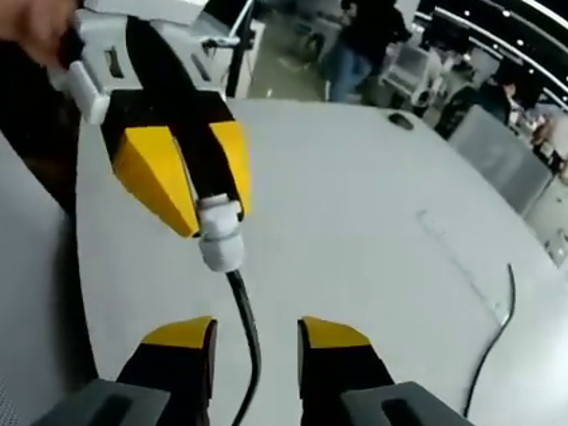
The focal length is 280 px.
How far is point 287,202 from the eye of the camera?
43.8 cm

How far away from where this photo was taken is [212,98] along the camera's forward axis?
13.0cm

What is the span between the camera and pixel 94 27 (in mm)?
96

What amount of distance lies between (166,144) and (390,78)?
10.096ft

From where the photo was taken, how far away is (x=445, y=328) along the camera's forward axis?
0.36 metres

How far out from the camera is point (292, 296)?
0.33 meters

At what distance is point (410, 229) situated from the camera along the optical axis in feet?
1.62

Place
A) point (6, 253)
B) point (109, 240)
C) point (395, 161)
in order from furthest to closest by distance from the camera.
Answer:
point (395, 161), point (109, 240), point (6, 253)

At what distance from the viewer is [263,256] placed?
0.35 meters

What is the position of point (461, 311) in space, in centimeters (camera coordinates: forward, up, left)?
(39.1, -17.1, -30.2)

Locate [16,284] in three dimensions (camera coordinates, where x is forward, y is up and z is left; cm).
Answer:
(17.9, -8.2, 25.6)

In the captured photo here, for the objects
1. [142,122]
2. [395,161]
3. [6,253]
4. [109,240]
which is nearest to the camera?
[142,122]

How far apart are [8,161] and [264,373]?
1.169ft

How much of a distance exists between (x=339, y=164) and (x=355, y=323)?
34.3 cm

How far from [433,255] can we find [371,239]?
0.461 feet

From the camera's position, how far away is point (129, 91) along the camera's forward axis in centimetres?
9.8

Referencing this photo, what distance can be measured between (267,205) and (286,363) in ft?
0.75

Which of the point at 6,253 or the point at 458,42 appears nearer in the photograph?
the point at 6,253

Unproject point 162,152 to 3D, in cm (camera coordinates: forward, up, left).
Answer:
(10.0, 2.3, 4.7)

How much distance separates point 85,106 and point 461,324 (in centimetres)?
52.1

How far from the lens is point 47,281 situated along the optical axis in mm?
223

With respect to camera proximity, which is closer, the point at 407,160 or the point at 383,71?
the point at 407,160

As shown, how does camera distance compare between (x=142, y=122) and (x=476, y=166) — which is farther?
(x=476, y=166)
